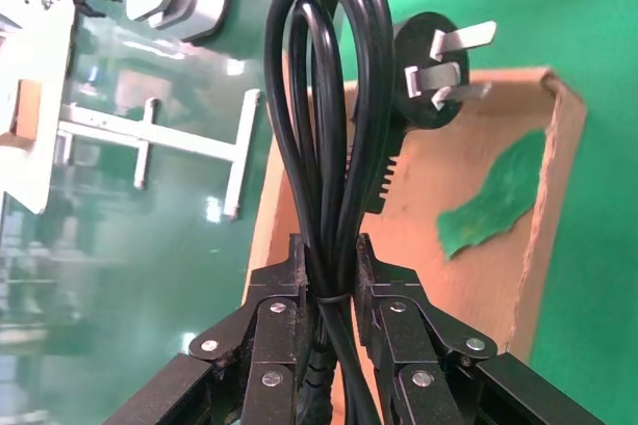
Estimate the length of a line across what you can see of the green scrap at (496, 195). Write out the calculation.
Actual size ≈ 2.7 cm
Edges: (483, 182), (519, 217)
Size in pixels = √((519 − 483)² + (217 − 182)²) = 50 px
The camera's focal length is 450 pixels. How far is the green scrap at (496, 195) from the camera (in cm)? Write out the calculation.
Distance from the camera = focal length × actual size / size in pixels = 450 × 2.7 / 50 = 24.3 cm
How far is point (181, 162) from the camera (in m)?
0.510
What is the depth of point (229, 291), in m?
0.447
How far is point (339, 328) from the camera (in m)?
0.150
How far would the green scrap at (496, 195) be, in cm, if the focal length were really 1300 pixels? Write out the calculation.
Distance from the camera = focal length × actual size / size in pixels = 1300 × 2.7 / 50 = 70.2 cm
